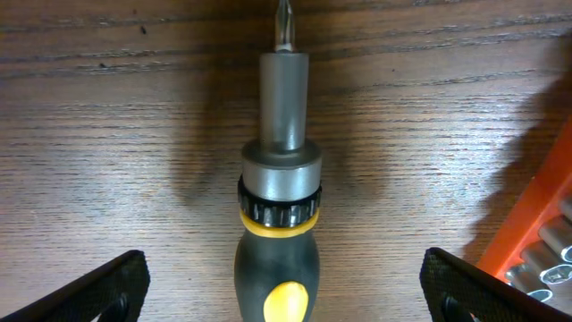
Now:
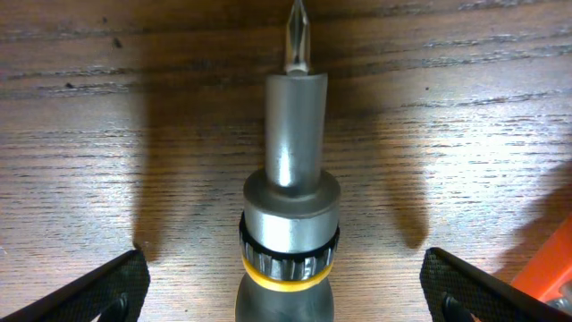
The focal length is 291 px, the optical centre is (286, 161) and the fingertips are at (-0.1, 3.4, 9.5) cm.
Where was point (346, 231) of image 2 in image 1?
[331, 199]
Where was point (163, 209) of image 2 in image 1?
[173, 177]
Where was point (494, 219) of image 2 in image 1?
[461, 191]
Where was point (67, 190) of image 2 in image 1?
[93, 158]
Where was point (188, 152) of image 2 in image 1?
[196, 124]
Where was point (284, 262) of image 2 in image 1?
[274, 209]
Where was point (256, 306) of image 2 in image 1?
[252, 257]
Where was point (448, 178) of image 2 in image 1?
[417, 151]
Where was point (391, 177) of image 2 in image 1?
[368, 149]
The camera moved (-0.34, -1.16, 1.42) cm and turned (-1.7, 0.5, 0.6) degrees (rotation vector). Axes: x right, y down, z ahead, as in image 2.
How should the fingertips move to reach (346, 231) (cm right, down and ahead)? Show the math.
In image 1: (331, 199)
Lens distortion: small
Corrected for the turn = (331, 199) rotated by (1.7, -0.5, -0.6) degrees = (329, 190)
Parallax in y = 190 − 231 = -41 px
Pixels from centre = 190 − 161 = 29 px
Depth = (focal length × move down − pixels from centre × move ahead) / parallax = (291 × (-1.16) − 29 × 1.42) / (-41) = (-337.56 − 41.18) / (-41) = -378.74 / (-41) = 9.2 cm
Right of the camera = (x − centre x) × depth / focal length = (346 − 286) × 9.2 / 291 = 1.9 cm
Down from the camera = (y − centre y) × depth / focal length = (231 − 161) × 9.2 / 291 = 2.2 cm
From the fingertips = (right, down, depth) − fingertips = (1.9, 2.2, 9.2) − (-0.1, 3.4, 9.5) = (2.0, -1.2, -0.3) cm
Is that point where the fingertips would close? maybe
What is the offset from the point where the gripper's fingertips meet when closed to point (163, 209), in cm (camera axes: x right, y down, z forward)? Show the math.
In image 1: (173, 177)
Lens distortion: small
Corrected for the turn = (173, 177) rotated by (1.7, -0.5, -0.6) degrees = (170, 170)
Parallax in y = 170 − 209 = -39 px
Pixels from centre = 170 − 161 = 9 px
Depth = (focal length × move down − pixels from centre × move ahead) / parallax = (291 × (-1.16) − 9 × 1.42) / (-39) = (-337.56 − 12.78) / (-39) = -350.34 / (-39) = 9.0 cm
Right of the camera = (x − centre x) × depth / focal length = (163 − 286) × 9.0 / 291 = -3.8 cm
Down from the camera = (y − centre y) × depth / focal length = (209 − 161) × 9.0 / 291 = 1.5 cm
From the fingertips = (right, down, depth) − fingertips = (-3.8, 1.5, 9.0) − (-0.1, 3.4, 9.5) = (-3.7, -1.9, -0.5) cm
Is that point where the fingertips would close? no
